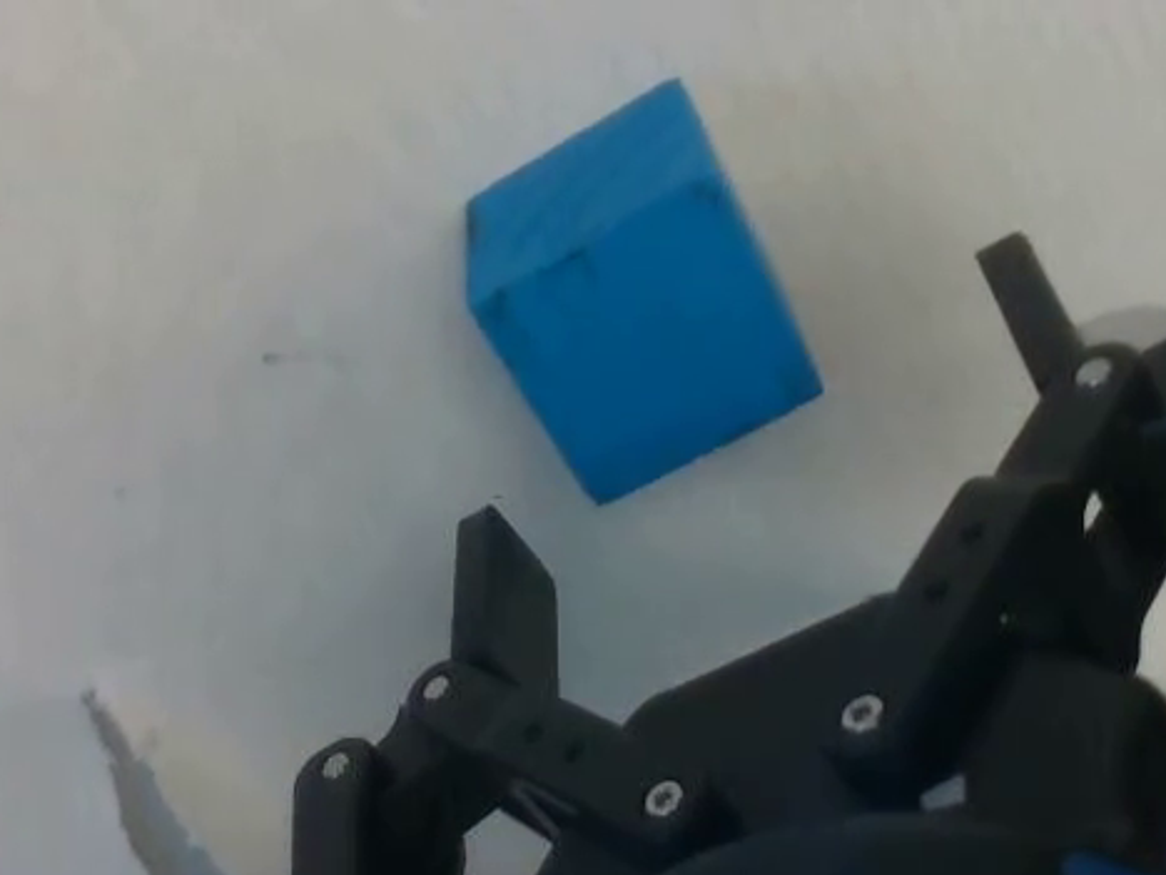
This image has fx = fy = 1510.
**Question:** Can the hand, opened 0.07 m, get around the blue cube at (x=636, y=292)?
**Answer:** yes

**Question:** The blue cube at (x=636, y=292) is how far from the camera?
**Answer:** Somewhere near 0.265 m.

